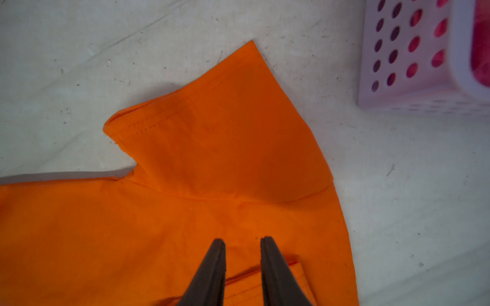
Operator: Left or right: which way must the jaws travel to line up with the orange cloth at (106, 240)? Reply in plain English.
Robot: For the orange cloth, it's left.
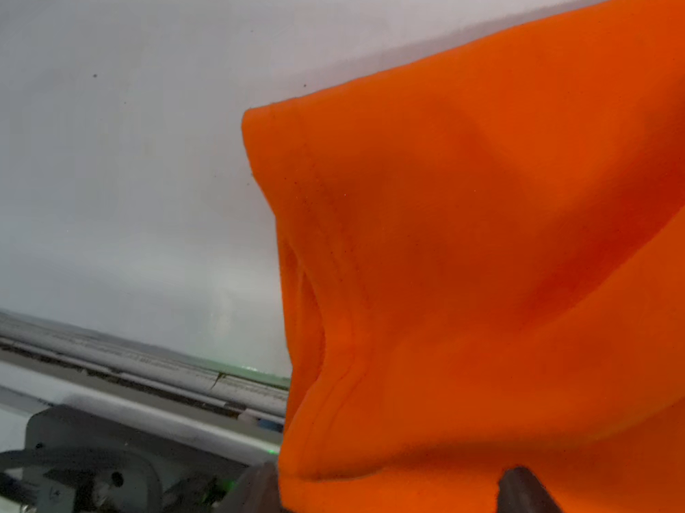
Operator: Left or right: which way must the jaws travel to line up with the orange cloth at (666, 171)? Reply in plain English.
Robot: For the orange cloth, it's right.
